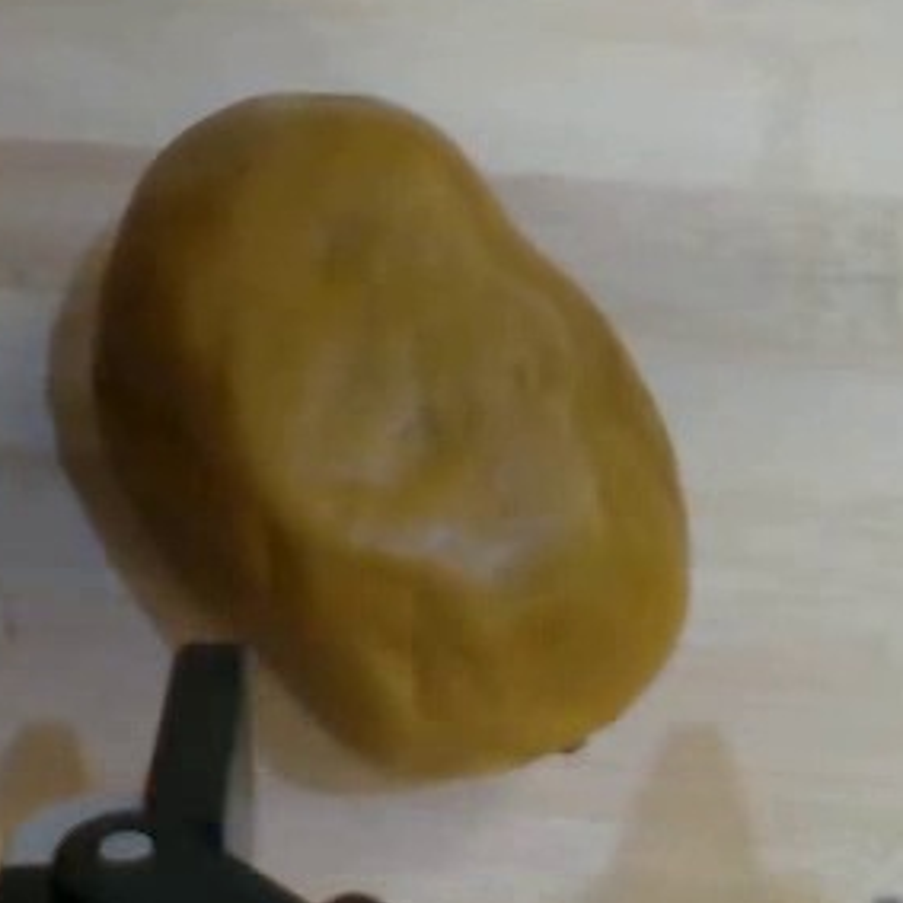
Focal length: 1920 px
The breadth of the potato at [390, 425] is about 3.6 inches.
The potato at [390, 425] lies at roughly 8.8 inches from the camera.
